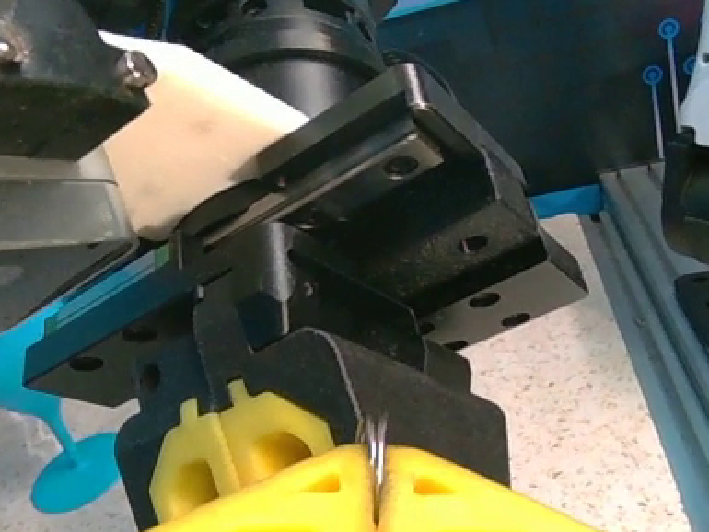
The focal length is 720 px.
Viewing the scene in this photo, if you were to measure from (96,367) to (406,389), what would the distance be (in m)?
0.065

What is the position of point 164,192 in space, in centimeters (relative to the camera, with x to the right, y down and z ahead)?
(-3.4, -1.3, 12.9)

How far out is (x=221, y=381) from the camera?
11.8cm

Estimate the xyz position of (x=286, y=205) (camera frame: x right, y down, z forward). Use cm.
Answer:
(-1.2, -1.1, 12.5)

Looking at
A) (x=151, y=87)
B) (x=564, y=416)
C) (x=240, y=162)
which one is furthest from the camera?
(x=564, y=416)

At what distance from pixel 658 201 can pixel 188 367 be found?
574 mm

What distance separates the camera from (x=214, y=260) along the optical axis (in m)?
0.123

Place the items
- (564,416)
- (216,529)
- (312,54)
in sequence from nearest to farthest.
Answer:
(216,529) < (312,54) < (564,416)

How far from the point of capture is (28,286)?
10.0cm

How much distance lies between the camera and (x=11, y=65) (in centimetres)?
7.5

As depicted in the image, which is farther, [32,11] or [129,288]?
[129,288]

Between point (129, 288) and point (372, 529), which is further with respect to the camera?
point (129, 288)

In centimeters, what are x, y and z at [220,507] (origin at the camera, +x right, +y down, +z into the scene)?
(-1.4, 2.5, 7.6)

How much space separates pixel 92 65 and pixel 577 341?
0.447m

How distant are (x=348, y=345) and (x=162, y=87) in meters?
0.048

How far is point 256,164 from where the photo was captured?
0.130m

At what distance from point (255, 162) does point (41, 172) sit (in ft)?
0.146

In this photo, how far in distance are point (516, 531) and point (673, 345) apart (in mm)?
432

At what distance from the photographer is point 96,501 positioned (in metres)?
0.489

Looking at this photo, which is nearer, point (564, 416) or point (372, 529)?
point (372, 529)

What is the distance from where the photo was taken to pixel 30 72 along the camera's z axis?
0.076 metres

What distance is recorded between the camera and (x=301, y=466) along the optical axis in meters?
0.086

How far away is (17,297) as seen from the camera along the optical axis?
4.05 inches
